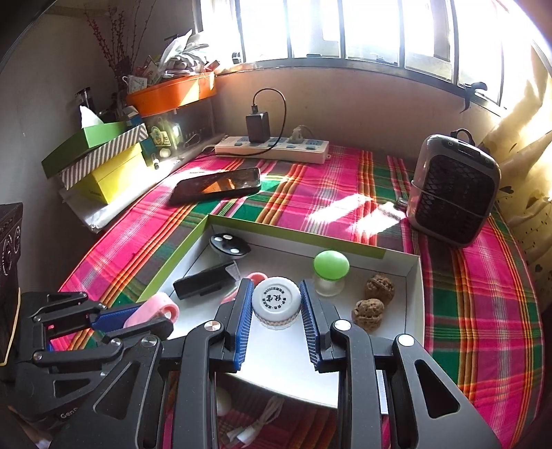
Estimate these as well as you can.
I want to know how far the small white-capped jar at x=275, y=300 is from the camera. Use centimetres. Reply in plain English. From where the picture was taken, the small white-capped jar at x=275, y=300 is about 10.9cm away.
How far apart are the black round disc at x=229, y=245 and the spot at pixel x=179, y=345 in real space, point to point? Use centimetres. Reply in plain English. Taking depth into account, the black round disc at x=229, y=245 and the spot at pixel x=179, y=345 are 16.3cm apart.
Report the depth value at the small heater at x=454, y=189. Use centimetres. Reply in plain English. Relative to the camera, the small heater at x=454, y=189 sits at a depth of 17.8cm.
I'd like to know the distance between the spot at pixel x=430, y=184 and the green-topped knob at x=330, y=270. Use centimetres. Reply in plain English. The spot at pixel x=430, y=184 and the green-topped knob at x=330, y=270 sit about 16.3cm from each other.
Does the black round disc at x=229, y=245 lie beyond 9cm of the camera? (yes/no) yes
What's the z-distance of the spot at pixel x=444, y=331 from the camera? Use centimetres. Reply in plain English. The spot at pixel x=444, y=331 sits 14.4cm from the camera.
